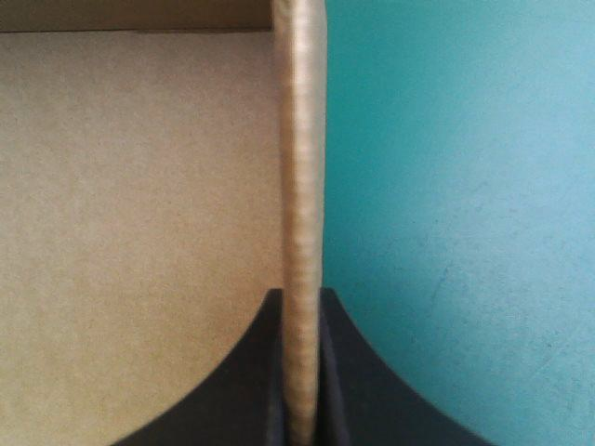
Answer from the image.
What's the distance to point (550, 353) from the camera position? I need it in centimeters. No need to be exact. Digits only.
30

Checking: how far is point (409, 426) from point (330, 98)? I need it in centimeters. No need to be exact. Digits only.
38

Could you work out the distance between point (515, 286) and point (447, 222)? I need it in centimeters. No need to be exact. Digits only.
6

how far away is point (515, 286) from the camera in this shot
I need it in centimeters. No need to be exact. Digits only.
32

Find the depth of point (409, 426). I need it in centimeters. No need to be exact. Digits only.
6

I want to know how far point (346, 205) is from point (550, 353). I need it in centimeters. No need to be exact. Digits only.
18

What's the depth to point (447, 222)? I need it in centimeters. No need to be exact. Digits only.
35

